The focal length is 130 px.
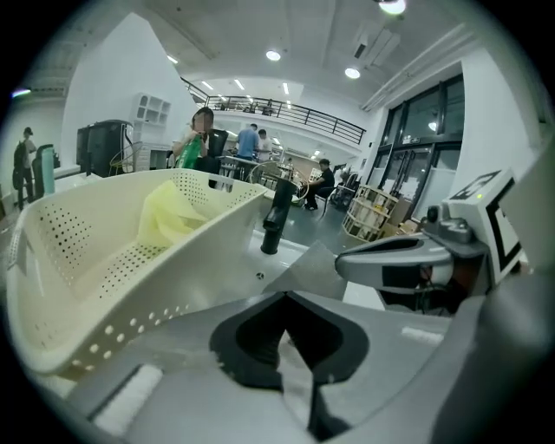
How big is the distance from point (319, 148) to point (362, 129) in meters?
2.019

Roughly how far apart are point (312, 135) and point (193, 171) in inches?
227.39

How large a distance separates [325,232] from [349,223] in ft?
2.016

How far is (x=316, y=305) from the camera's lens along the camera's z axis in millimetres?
77

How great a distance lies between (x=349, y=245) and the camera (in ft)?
5.783

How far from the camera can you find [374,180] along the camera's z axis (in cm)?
379.5

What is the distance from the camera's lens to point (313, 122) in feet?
14.687

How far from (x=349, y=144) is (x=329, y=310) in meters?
6.205

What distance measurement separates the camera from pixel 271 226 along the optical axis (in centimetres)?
21.0

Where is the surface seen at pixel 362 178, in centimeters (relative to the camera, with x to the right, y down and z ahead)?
(289.6, -174.7, 411.5)

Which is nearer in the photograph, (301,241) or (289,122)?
(301,241)

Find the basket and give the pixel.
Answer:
(87, 260)

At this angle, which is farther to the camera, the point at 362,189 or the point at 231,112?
the point at 231,112

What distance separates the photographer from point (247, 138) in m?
2.614

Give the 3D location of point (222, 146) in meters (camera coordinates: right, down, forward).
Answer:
(-0.697, -0.947, 1.318)

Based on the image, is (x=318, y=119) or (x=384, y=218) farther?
(x=318, y=119)

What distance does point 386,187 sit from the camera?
315.0 cm

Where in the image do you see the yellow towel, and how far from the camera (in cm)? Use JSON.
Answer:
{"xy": [173, 212], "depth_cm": 23.7}

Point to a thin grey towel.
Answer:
(323,264)

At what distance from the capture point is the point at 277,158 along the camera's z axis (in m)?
5.428
